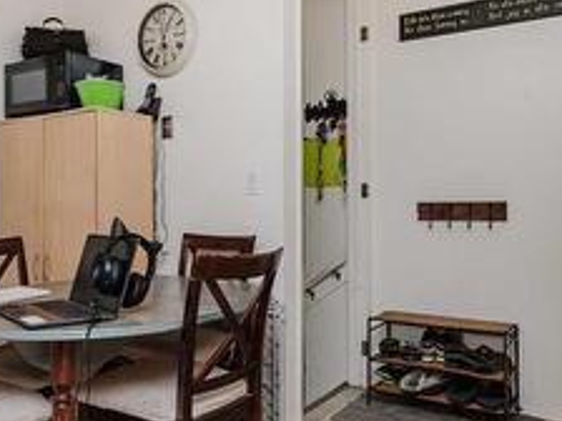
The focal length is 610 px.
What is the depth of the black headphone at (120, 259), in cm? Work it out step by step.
Edges: (133, 232), (103, 298)
Physical size parallel to the image plane ≈ 21.4 cm
Size in pixels = sqrt((133 - 103)^2 + (298 - 232)^2) = 72 px
Distance from the camera = focal length * physical size / size in pixels = 610 * 21.4 / 72 = 181.3 cm
